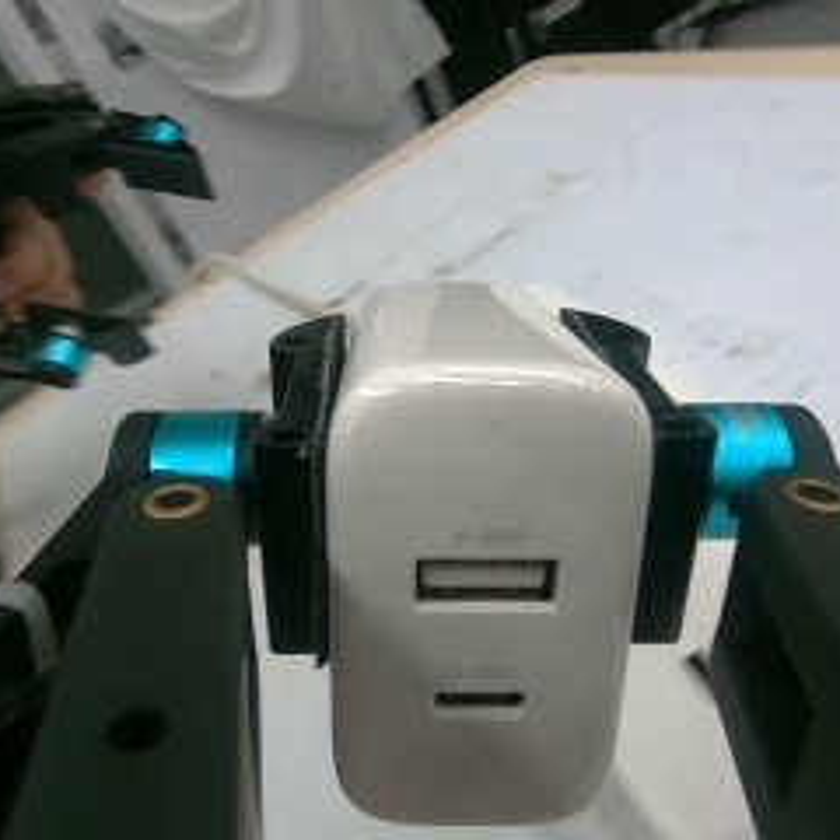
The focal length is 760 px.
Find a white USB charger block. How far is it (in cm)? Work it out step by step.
Location: (491, 449)
Endpoints: (330, 554), (638, 554)
Size in pixels = 638 - 330 = 308 px
Actual size: about 3.2 cm
Depth = focal length * actual size / size in pixels = 760 * 3.2 / 308 = 7.9 cm
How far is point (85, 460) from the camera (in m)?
0.439
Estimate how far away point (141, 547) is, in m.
0.069
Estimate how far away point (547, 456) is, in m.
0.076
